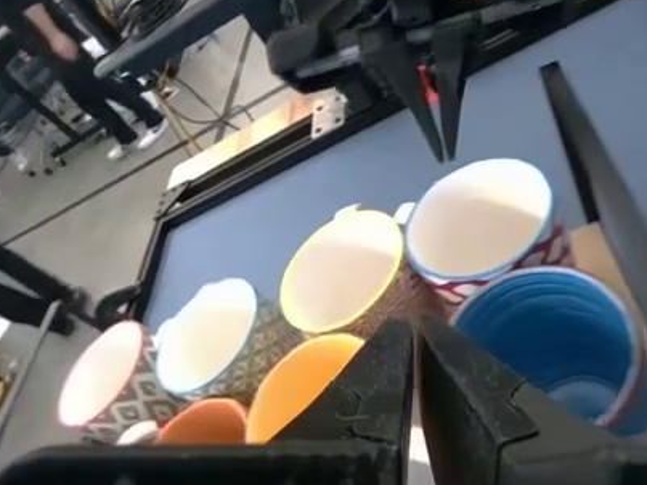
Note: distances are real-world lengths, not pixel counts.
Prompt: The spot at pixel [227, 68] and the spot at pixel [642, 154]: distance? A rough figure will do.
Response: I get 357 cm.

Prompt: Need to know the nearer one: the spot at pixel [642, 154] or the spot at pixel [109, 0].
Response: The spot at pixel [642, 154] is nearer the lens.

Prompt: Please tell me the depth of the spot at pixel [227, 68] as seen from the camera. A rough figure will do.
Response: I'd say 366 cm.

